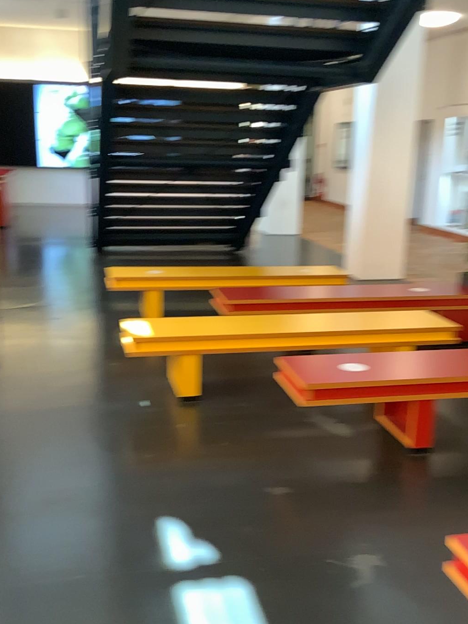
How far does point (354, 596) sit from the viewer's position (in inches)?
105

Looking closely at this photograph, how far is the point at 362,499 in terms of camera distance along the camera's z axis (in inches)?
135

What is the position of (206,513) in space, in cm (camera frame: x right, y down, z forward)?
(-12, 91, 328)

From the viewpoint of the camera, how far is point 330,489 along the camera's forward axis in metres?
3.54

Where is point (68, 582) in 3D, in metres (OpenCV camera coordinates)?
(-0.62, 1.01, 2.72)

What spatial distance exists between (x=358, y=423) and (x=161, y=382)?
53.7 inches

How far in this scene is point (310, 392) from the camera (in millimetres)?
3782

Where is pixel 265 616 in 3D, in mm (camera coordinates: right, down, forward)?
(110, 1076, 2551)

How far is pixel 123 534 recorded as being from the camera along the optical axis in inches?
121

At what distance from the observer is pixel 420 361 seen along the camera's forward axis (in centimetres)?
412

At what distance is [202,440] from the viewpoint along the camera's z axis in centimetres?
405

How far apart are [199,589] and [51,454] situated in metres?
1.43

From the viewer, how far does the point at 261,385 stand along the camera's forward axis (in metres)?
4.96

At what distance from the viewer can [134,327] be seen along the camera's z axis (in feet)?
15.7
